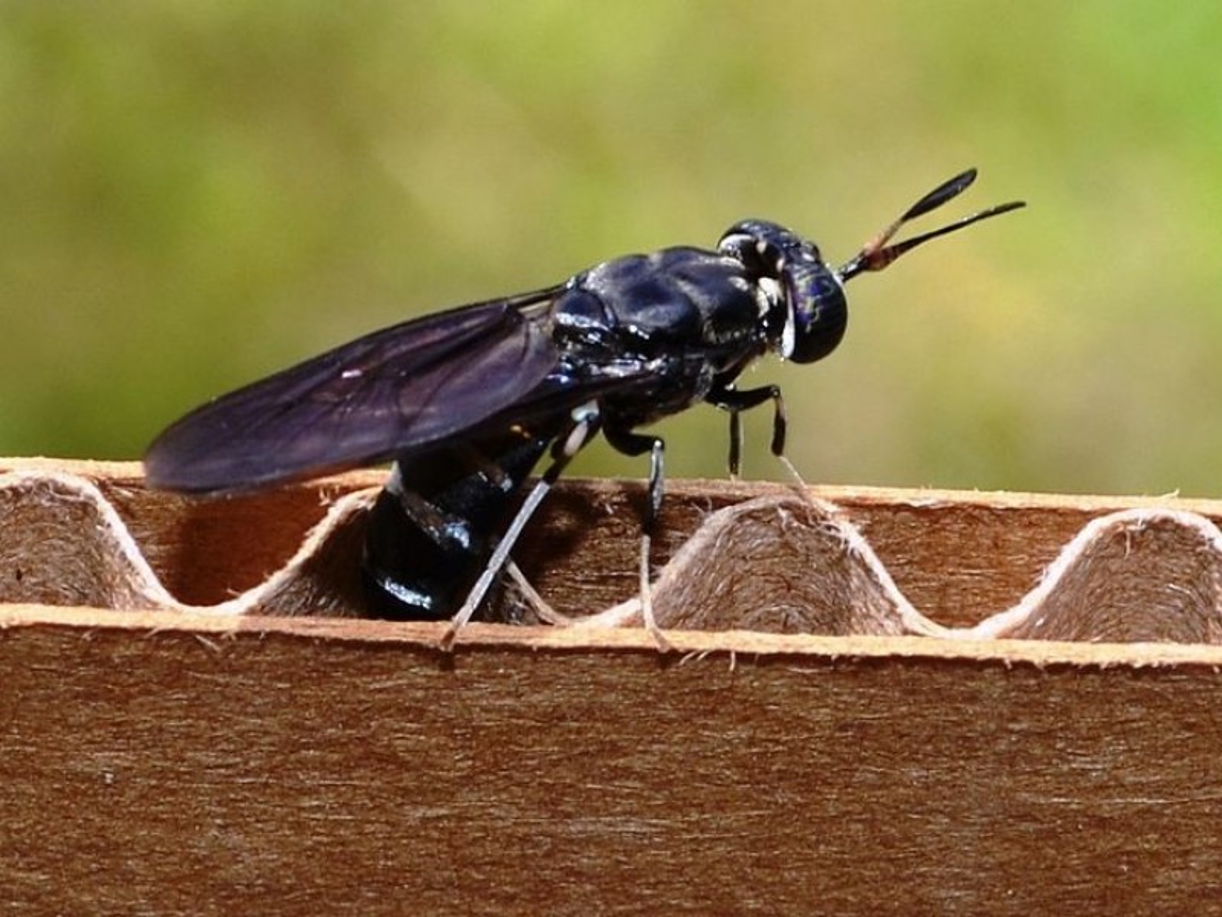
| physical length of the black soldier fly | 21 mm |
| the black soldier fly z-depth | 58 mm |
